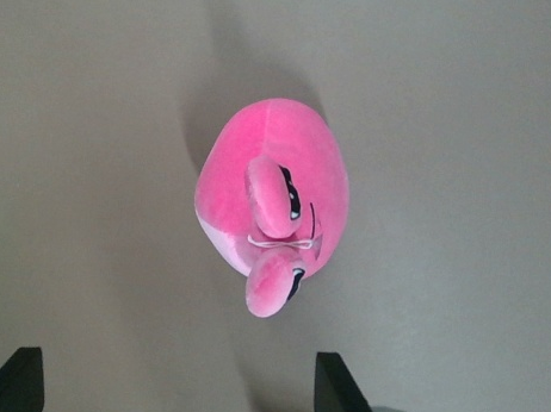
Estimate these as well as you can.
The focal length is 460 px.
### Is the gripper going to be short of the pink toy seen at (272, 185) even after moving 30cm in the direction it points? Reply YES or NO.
NO

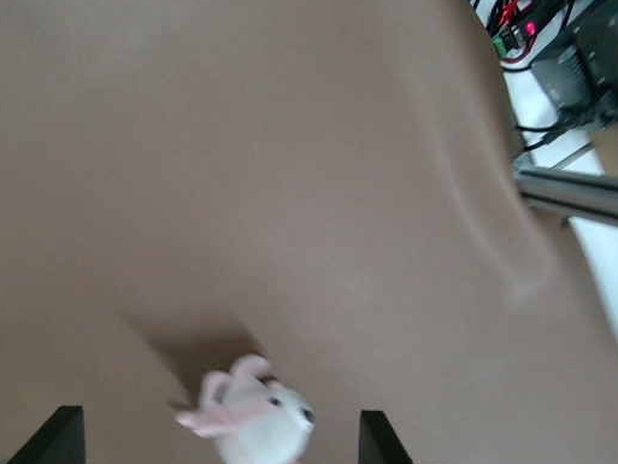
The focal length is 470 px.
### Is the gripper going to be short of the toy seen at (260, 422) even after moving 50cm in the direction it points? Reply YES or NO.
NO

